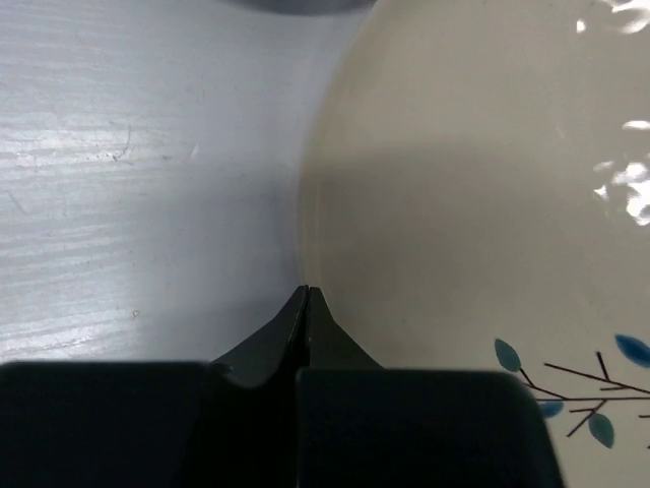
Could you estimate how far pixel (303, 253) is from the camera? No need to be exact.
~16 cm.
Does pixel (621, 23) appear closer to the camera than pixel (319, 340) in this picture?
No.
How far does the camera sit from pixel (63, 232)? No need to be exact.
~13 cm.
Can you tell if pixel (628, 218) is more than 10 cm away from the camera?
Yes.
